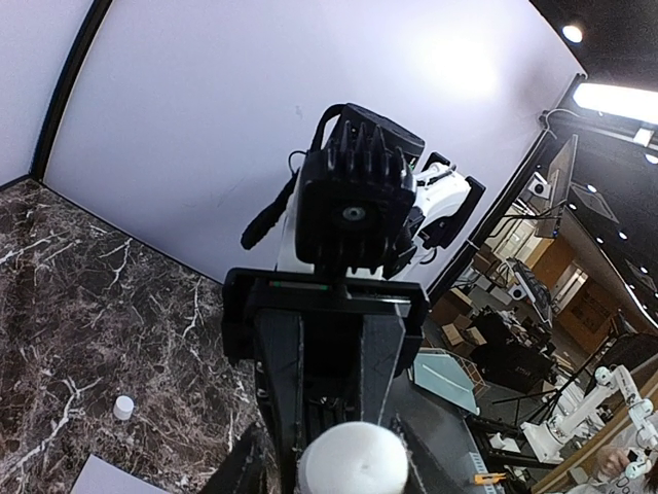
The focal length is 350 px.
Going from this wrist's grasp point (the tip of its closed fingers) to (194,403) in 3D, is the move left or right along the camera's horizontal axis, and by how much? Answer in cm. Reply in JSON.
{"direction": "left", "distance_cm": 18.1}

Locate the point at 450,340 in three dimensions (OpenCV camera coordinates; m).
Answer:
(1.381, 0.972, 3.487)

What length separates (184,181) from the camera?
714 mm

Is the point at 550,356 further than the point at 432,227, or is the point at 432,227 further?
the point at 550,356

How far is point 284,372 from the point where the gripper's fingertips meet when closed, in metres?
0.044

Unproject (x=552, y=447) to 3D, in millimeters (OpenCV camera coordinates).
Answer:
(684, 585, 768)

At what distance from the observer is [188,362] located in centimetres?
50.7

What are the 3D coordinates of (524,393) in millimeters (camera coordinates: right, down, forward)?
(2343, 1663, 3346)

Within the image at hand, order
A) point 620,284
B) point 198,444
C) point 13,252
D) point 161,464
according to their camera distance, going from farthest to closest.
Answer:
point 620,284 > point 13,252 > point 198,444 > point 161,464

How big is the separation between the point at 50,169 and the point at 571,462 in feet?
9.703

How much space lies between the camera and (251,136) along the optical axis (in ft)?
2.255

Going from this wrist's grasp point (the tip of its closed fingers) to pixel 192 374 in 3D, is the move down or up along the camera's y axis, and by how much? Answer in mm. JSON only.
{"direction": "down", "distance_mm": 138}

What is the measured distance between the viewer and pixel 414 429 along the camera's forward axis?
66.6cm

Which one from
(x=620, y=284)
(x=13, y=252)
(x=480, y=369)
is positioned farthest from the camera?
(x=620, y=284)

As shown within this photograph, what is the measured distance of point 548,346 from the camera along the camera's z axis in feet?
10.740

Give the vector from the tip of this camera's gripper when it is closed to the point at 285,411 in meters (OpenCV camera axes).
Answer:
(-0.015, 0.006, 0.028)

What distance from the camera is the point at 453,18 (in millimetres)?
600

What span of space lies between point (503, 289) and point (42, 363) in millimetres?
1009

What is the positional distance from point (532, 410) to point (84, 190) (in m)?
4.194

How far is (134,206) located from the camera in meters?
0.726

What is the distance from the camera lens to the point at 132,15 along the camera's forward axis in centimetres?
55.5

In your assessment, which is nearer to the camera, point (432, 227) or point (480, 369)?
point (432, 227)

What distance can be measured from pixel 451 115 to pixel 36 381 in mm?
861

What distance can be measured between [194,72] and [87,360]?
56.1 cm

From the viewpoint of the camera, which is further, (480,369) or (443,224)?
(480,369)

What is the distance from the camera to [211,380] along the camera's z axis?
50.4 cm

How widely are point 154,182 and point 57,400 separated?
51.5cm
